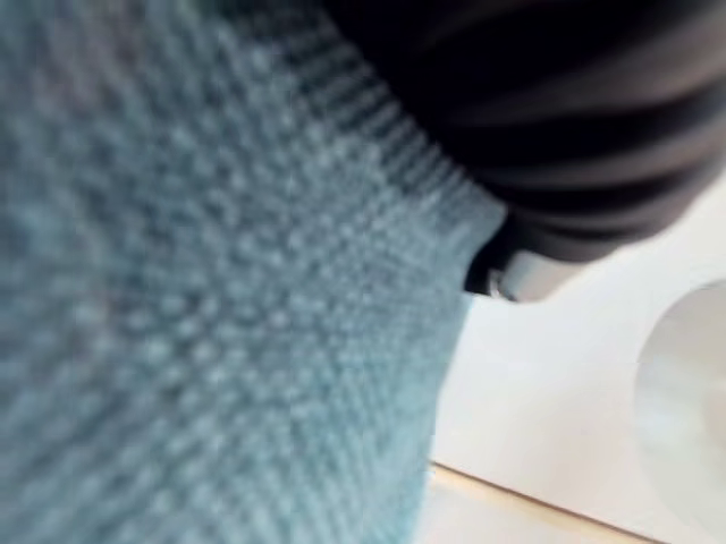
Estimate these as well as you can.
how far away is the point at (275, 444) from the camera in this shot
Report lengths in cm. Answer: It's roughly 5.3 cm from the lens.
Quick one: depth of the point at (357, 466) in cm? Answer: It's about 6.7 cm away.
Please report the distance between the lens and the point at (75, 400). Report lengths in cm. Answer: The camera is 3.8 cm from the point at (75, 400).
